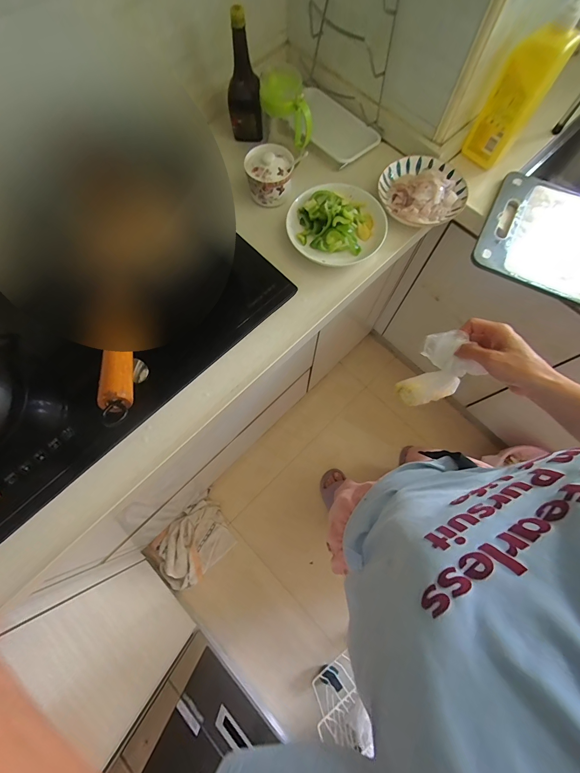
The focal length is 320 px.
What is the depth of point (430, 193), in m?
0.66
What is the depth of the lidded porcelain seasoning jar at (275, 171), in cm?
66.4
